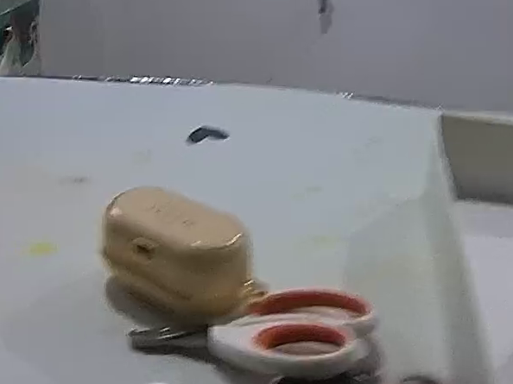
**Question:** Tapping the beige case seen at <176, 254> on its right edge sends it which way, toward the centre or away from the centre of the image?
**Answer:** away from the centre

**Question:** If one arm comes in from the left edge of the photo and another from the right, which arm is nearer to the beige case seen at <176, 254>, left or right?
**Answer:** left

